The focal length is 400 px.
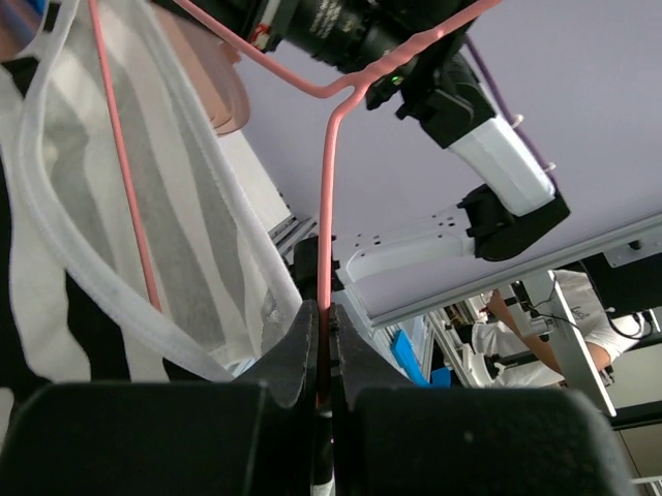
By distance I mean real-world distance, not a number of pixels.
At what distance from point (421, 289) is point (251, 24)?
775mm

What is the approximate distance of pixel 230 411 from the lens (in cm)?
3.2

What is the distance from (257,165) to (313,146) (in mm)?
132

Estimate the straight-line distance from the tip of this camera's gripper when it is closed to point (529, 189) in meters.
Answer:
0.400

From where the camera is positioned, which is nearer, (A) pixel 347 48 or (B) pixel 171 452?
(B) pixel 171 452

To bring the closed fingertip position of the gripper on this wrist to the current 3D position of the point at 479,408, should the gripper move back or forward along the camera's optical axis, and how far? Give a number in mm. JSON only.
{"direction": "back", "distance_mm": 117}

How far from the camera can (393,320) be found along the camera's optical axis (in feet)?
3.248

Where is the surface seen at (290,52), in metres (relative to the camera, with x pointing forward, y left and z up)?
(0.805, 0.085, 0.402)

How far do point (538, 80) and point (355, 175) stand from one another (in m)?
0.386

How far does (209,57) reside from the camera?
25.32 inches

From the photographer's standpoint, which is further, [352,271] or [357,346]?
[352,271]

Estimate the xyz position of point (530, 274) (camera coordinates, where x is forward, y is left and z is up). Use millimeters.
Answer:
(868, -428, -49)

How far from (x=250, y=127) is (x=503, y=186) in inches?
24.07

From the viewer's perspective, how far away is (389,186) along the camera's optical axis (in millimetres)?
872

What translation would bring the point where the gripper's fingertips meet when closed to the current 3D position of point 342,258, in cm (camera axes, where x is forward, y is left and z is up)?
(43.5, -1.7, 0.9)

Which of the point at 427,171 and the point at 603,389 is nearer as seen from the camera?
the point at 427,171

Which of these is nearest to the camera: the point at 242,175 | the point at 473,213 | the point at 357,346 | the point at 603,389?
the point at 357,346

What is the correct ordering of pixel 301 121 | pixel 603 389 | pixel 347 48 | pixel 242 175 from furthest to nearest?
pixel 603 389 → pixel 301 121 → pixel 242 175 → pixel 347 48

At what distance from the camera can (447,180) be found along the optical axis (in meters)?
0.840

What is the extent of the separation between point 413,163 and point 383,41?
0.548 m

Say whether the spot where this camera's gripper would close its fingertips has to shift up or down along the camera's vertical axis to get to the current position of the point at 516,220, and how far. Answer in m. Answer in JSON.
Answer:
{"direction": "up", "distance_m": 0.059}

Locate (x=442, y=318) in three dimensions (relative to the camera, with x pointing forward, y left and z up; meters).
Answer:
(1.551, -0.422, -0.258)

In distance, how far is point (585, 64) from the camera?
27.20 inches

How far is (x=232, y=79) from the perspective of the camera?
25.50 inches

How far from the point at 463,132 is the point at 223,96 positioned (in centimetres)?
43.1

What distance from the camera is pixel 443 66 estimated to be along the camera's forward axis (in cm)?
32.3

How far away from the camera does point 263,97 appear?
861 mm
